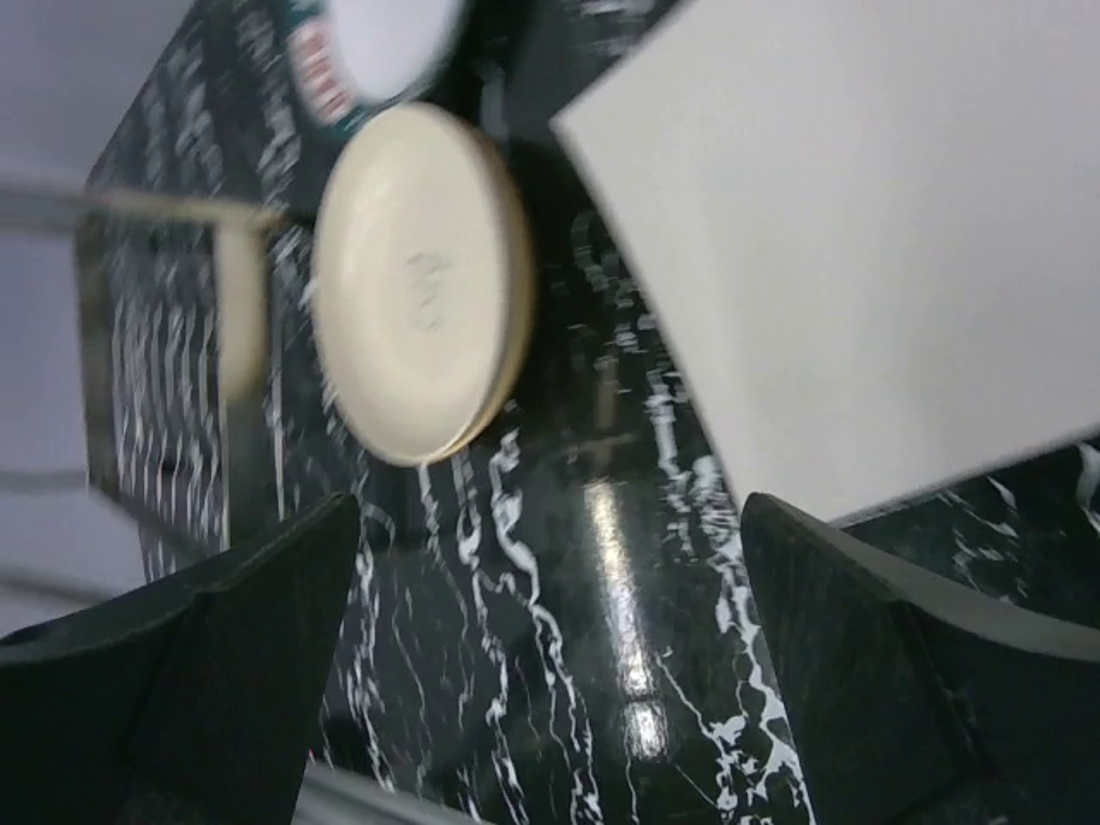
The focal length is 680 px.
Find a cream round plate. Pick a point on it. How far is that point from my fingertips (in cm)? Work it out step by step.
Where the fingertips would meet: pixel (548, 507), depth ≈ 14.9 cm
Cream round plate: pixel (421, 253), depth ≈ 40.1 cm
Forward = object depth - fingertip depth = 40.1 - 14.9 = 25.2 cm
Right of the fingertips ≈ -7.8 cm
Down from the fingertips ≈ -11.8 cm
Distance = sqrt(forward^2 + right^2 + down^2) = sqrt(25.2^2 + (-7.8)^2 + (-11.8)^2) = 28.9 cm
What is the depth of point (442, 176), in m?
0.372
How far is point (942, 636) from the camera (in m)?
0.073
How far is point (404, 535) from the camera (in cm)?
46.5
